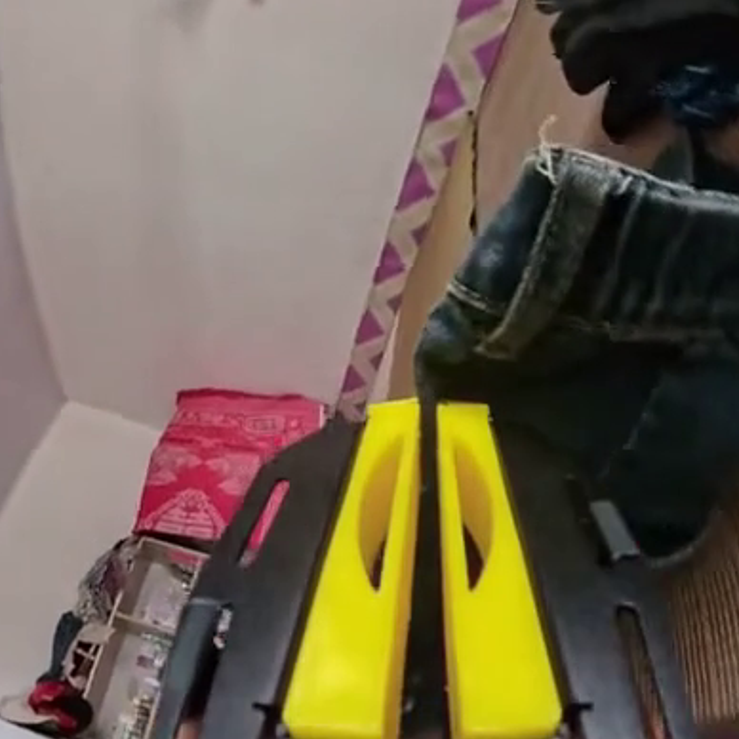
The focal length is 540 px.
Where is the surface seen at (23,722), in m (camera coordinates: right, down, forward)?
(-1.892, 1.787, 2.188)

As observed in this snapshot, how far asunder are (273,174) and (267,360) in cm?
128.4

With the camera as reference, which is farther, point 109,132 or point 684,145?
point 109,132

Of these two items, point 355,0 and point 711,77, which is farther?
point 355,0

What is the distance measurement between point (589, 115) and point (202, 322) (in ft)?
9.616

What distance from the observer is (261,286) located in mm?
3037

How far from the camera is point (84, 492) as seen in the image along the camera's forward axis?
12.265 ft

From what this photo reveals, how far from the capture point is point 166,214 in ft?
9.094

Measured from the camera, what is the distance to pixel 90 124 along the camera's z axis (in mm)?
2435

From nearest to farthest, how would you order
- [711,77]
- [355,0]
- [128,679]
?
[711,77]
[355,0]
[128,679]

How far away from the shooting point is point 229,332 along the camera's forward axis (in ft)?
10.910

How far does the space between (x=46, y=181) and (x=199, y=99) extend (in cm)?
111.8

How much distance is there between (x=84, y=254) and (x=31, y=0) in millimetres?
1481

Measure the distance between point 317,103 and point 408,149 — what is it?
44.9 centimetres

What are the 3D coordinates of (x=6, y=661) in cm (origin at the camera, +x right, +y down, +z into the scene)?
(-248.6, 186.0, 288.1)

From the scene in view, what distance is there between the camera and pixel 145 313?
3.309 metres

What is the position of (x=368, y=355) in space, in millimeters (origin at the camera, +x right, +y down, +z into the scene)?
(-9, -88, 3269)

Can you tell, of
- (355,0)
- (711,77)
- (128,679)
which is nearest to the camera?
(711,77)

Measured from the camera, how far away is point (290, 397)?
12.049 ft

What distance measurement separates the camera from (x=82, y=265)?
3.108 metres

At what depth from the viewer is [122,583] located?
316.3 cm

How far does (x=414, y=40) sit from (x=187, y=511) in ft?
9.371
